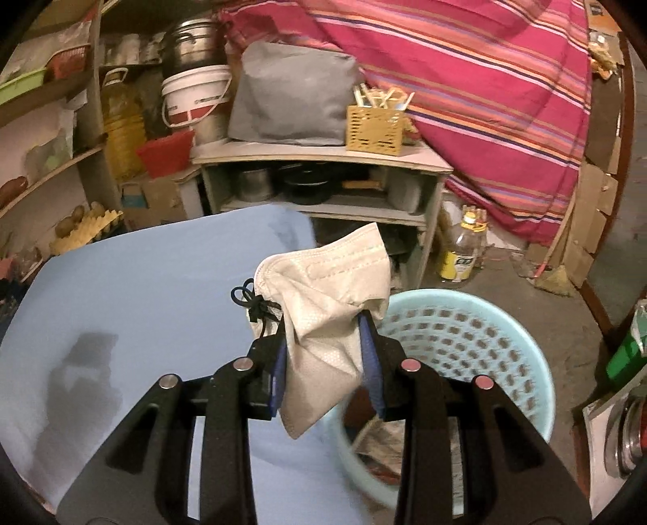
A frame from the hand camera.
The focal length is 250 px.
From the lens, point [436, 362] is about 332 mm away.
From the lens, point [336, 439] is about 150 mm away.
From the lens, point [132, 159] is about 736 mm away.
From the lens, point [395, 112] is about 564 mm away.
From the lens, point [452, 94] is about 723 mm away.
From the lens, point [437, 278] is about 1028 mm away.
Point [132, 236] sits 424 mm from the camera.
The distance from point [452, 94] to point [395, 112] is 429 mm.
